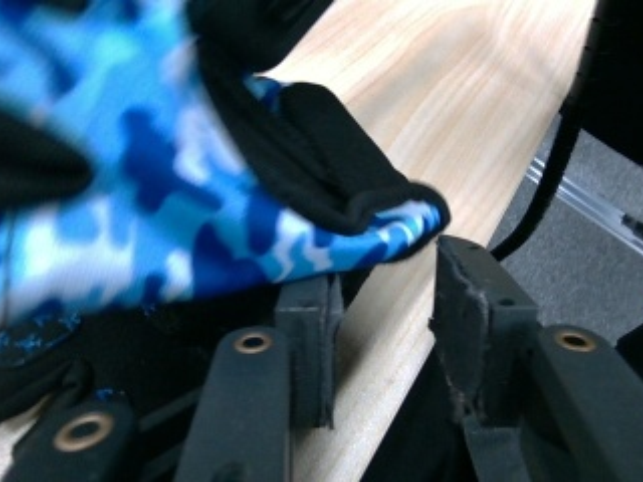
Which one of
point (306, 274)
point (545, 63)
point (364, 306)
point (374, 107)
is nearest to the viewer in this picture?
point (306, 274)

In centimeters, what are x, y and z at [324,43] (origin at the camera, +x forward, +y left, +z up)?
(18.7, -0.2, 8.5)

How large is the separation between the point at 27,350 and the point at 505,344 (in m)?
0.102

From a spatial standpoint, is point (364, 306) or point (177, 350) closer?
point (177, 350)

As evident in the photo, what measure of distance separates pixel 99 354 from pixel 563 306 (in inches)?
44.75

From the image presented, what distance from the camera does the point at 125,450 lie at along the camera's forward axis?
0.181ft

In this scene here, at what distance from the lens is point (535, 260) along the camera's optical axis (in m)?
1.078

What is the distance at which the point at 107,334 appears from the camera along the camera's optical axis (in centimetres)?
10.8

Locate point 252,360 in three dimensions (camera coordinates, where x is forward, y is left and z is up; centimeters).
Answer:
(6.6, 1.0, -1.8)

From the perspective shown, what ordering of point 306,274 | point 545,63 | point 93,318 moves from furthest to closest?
point 545,63
point 93,318
point 306,274

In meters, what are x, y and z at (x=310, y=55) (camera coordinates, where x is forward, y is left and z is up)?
(0.180, 0.004, 0.077)

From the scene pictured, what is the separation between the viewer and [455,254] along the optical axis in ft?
0.300

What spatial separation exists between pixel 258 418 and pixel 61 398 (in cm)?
6.9

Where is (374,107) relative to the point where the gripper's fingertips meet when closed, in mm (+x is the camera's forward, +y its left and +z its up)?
(62, -4, 61)

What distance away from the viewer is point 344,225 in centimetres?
9.8

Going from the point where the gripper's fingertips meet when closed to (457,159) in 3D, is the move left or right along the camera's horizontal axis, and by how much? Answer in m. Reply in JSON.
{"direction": "right", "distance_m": 0.037}

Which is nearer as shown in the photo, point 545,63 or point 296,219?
point 296,219

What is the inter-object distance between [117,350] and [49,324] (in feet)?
0.053

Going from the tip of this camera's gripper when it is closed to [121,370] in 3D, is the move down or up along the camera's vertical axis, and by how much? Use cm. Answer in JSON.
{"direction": "down", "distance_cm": 2.2}

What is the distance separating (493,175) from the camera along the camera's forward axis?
0.172 m

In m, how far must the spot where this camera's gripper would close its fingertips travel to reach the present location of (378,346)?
0.027

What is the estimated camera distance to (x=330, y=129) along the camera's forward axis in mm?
114

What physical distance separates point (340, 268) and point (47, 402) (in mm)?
73

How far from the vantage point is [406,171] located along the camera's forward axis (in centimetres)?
16.2

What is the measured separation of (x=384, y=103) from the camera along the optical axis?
0.177m

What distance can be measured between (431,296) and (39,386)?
0.106 meters
